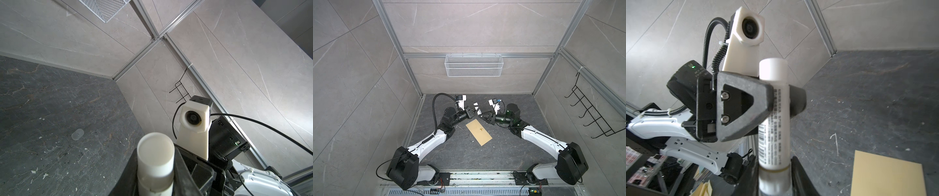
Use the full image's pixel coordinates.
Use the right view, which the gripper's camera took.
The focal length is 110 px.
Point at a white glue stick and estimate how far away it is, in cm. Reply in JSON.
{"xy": [773, 135], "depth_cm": 7.7}
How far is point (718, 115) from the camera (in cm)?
11.0
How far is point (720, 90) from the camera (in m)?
0.109
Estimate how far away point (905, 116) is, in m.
0.276
